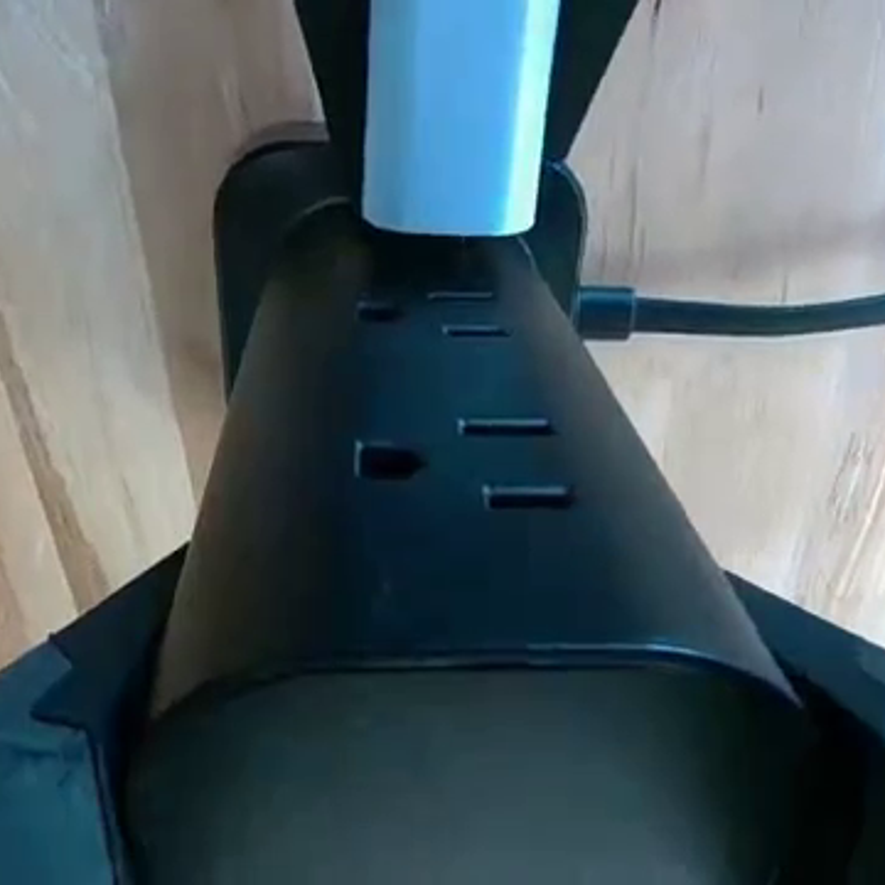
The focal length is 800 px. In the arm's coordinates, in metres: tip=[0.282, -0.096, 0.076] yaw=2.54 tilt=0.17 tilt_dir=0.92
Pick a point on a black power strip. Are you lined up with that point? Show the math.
Black power strip: at (443, 492)
Spot straight below the gripper: (421, 325)
Gap right in the picture ≈ -0.004 m
Gap up in the picture ≈ 0.031 m (measured in the arm's xy plane; from this camera angle, the point appears below the landing spot)
Picture right, in the arm's axes = (cos(yaw), sin(yaw)) = (cos(2.54), sin(2.54)) = (-0.824, 0.566)
Picture up, in the arm's axes = (-sin(yaw), cos(yaw)) = (-0.566, -0.824)
Move = gap right × picture right + gap up × picture up = -0.004 × (-0.824, 0.566) + 0.031 × (-0.566, -0.824) = (-0.014, -0.028) m
Goal = tip + move = (0.282, -0.096) + (-0.014, -0.028) = (0.268, -0.124) m
Distance to move = √((-0.014)² + (-0.028)²) = 0.031 m
Lined up (within 0.02 m)? 0.031 ≥ 0.02, so no
